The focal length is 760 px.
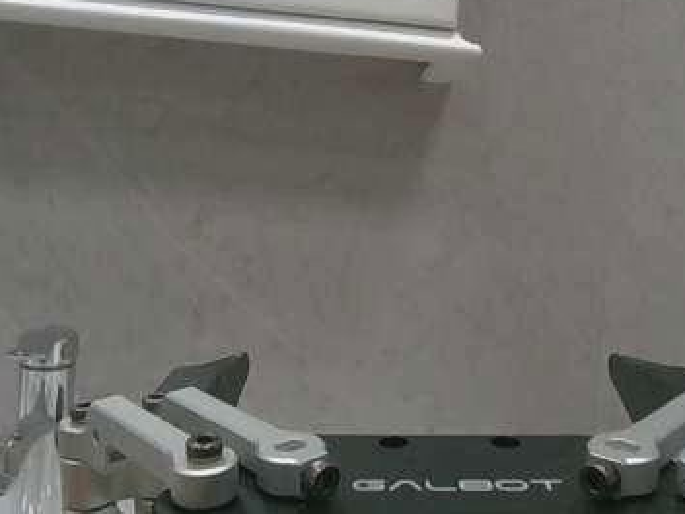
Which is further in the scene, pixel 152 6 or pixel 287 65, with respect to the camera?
pixel 287 65

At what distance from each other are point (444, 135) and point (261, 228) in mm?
185

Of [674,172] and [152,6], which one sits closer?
[152,6]

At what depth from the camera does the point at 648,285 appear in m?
0.696

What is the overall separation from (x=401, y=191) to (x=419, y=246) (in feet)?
0.170

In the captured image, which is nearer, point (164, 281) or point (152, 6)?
point (152, 6)

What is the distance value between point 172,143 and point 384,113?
190mm

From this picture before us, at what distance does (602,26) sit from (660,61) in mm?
65

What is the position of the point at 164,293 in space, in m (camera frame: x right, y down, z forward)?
(-0.156, 0.031, 0.687)

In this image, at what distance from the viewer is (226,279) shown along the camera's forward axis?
2.254ft

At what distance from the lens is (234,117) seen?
67.6 centimetres

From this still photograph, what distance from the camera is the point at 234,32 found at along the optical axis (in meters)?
0.569

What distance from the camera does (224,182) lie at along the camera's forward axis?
0.681 metres

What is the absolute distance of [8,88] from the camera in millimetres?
671

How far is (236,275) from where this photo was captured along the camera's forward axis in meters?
0.687

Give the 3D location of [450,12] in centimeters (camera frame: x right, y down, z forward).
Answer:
(8.3, -18.8, 57.0)

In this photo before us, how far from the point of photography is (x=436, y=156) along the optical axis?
0.683 m

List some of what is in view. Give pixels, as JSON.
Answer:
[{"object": "tap", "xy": [36, 444]}]
